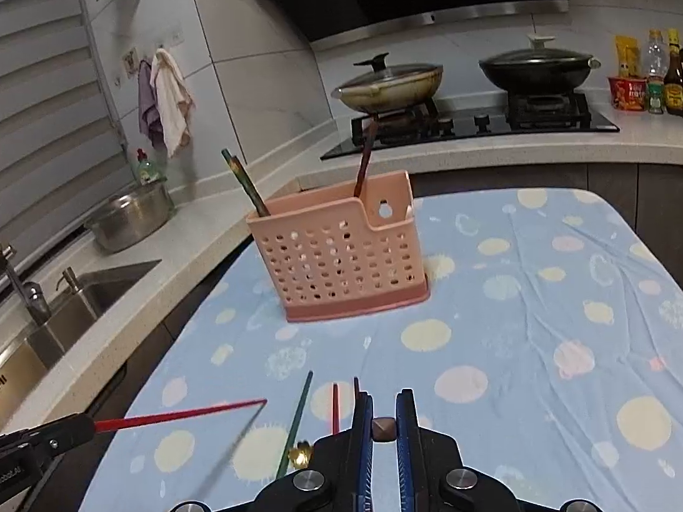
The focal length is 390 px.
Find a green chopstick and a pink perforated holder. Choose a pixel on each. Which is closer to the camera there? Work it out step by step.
Green chopstick: at (284, 460), depth ≈ 31.4 cm
Pink perforated holder: at (340, 254), depth ≈ 42.0 cm
Comparison: 31.4 < 42.0
Closer to the camera: green chopstick
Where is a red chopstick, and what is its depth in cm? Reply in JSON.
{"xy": [104, 426], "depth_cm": 19.6}
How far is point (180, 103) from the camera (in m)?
0.811
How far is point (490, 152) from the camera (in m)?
0.732
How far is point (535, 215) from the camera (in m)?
0.570
